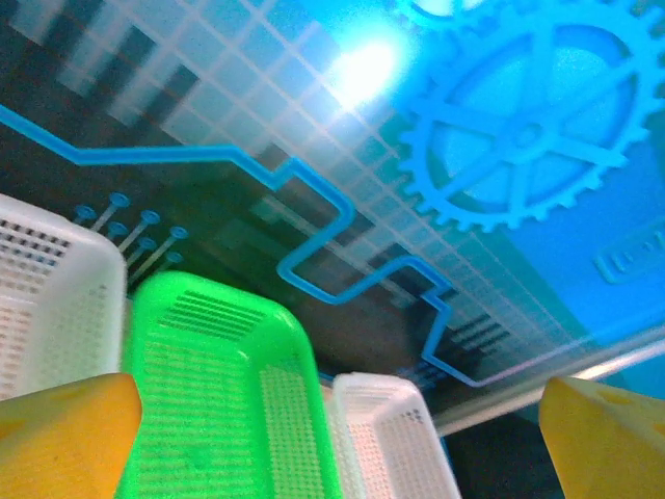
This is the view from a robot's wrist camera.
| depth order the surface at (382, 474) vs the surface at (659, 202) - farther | the surface at (382, 474) |
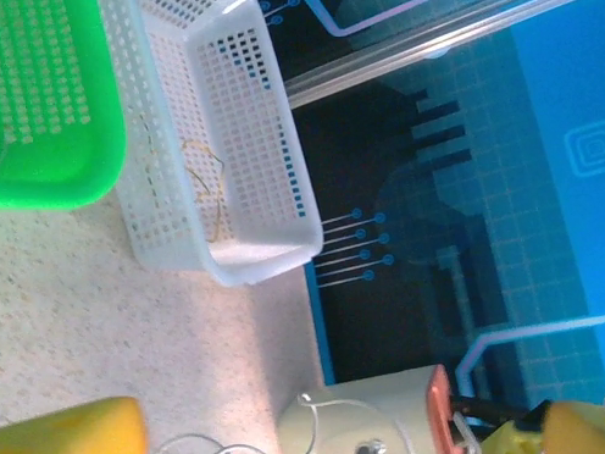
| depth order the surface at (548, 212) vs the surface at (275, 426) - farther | the surface at (548, 212) |
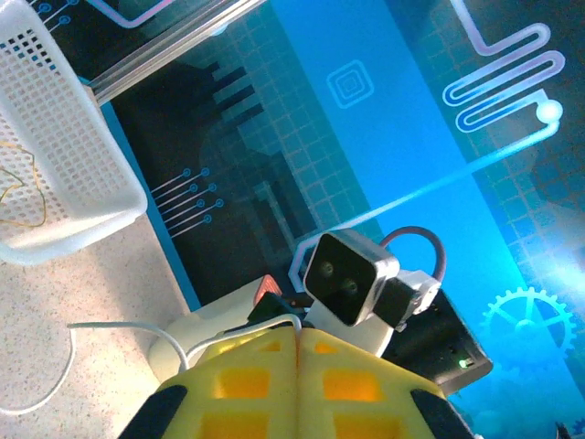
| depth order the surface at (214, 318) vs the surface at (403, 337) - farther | the surface at (214, 318) |
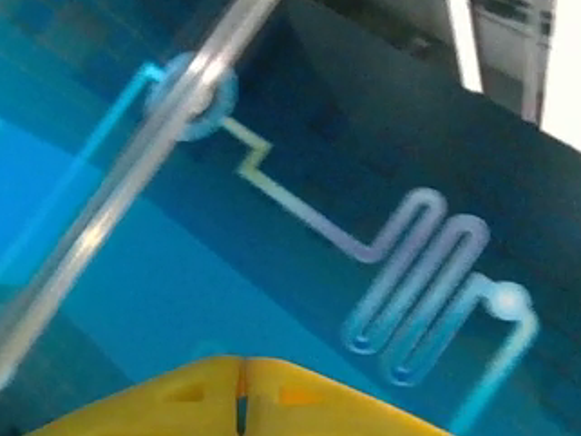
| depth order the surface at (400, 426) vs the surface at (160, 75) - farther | the surface at (160, 75) |
